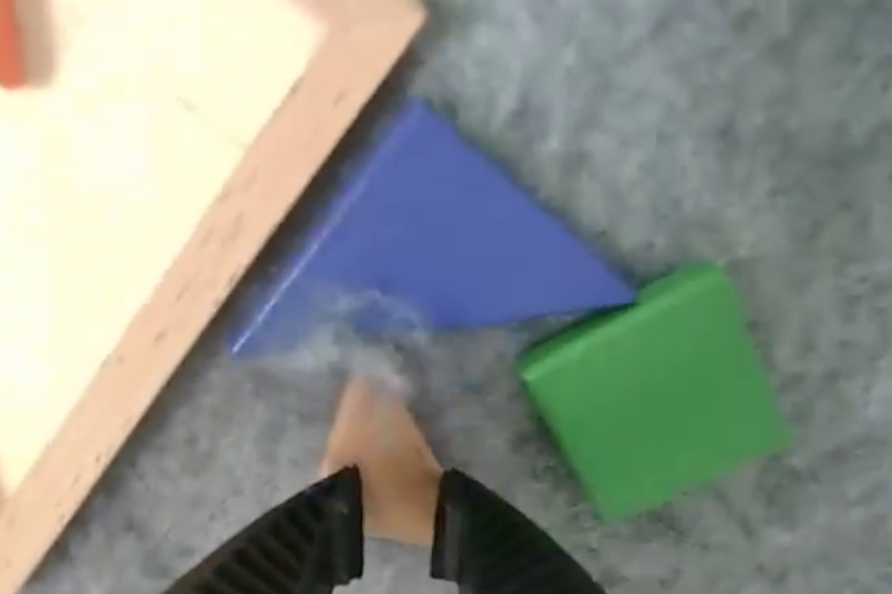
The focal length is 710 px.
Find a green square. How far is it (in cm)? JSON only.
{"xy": [655, 389], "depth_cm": 11.1}
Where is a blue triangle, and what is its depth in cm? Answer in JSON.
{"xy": [443, 253], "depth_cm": 10.5}
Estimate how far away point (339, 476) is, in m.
0.122
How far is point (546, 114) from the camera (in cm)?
10.8
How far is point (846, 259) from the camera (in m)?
0.119
